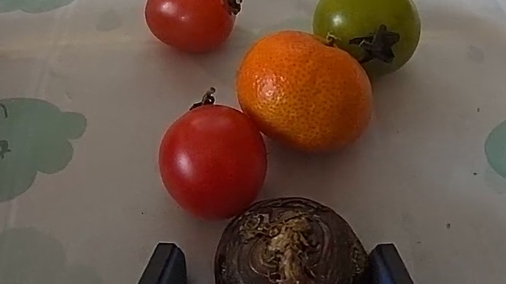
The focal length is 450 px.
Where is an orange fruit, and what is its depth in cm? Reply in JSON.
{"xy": [302, 89], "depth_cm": 12.0}
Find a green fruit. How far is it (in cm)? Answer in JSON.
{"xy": [367, 16], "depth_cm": 13.9}
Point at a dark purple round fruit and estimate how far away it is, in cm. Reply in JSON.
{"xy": [289, 261], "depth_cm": 10.0}
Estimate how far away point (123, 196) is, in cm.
13.6
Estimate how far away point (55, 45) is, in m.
0.169
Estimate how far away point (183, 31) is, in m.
0.153
